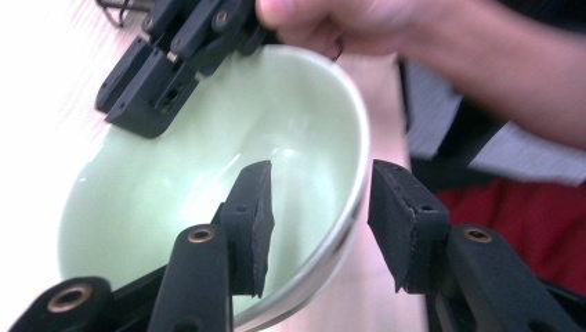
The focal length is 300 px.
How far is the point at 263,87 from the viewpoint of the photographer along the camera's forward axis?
0.159 meters

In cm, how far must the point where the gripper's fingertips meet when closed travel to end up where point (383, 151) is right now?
17.0

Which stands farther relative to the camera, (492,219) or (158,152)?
(492,219)

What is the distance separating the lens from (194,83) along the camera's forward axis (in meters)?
0.140

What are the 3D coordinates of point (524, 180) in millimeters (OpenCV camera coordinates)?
(244, 16, 314)

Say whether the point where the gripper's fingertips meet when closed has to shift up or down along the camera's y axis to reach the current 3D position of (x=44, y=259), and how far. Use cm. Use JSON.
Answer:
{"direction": "down", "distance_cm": 5.2}

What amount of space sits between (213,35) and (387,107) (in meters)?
0.209

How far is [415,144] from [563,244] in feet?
2.582

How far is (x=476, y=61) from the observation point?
22.1 centimetres

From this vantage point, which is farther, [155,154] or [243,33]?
[155,154]

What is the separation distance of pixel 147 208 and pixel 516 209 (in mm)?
318

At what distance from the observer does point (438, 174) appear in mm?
395

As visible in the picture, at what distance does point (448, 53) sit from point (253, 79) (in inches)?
6.00

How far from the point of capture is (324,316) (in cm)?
19.4

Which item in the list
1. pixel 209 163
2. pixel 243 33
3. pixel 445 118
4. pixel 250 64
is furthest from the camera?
pixel 445 118

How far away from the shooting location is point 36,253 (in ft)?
0.623

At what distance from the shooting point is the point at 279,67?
148 millimetres

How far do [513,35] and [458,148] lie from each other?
0.807 ft

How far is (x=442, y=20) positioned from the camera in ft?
0.661

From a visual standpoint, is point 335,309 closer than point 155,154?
No

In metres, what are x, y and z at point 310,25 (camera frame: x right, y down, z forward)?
(0.009, -0.076, 0.163)

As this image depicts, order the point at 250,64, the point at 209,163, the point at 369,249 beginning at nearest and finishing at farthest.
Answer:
1. the point at 250,64
2. the point at 209,163
3. the point at 369,249

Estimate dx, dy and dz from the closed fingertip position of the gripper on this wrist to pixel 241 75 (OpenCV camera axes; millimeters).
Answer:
(-37, -55, 43)

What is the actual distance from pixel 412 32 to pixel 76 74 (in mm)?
278

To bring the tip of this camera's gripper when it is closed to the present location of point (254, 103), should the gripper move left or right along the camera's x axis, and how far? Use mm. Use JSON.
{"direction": "left", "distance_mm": 31}

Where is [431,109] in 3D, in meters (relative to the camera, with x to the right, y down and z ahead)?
(0.504, -0.203, 1.087)

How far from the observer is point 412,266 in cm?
7.2
